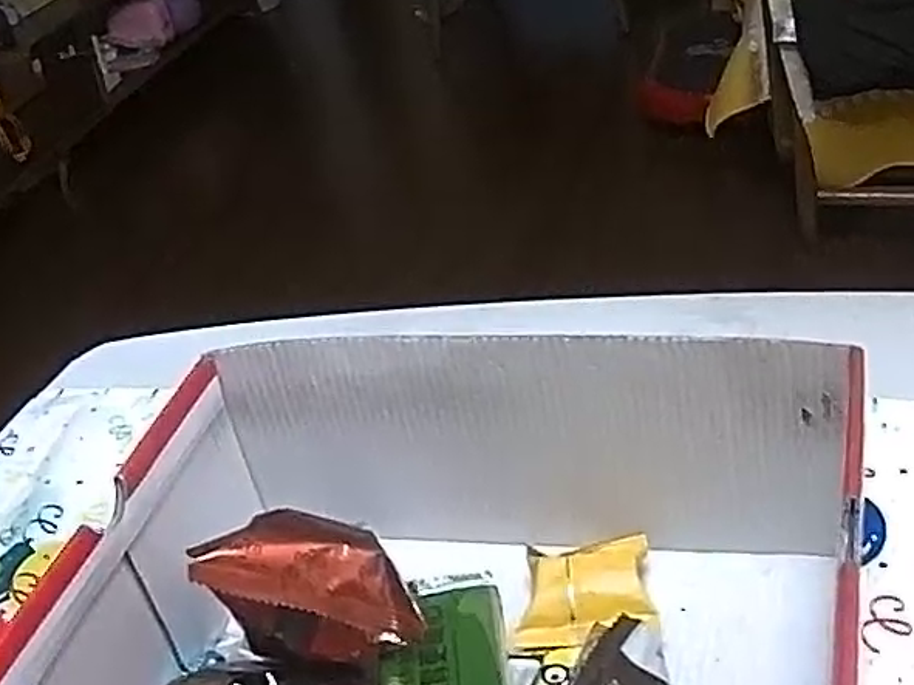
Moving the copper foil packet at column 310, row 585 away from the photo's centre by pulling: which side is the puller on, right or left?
left

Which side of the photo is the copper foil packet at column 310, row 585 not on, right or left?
right

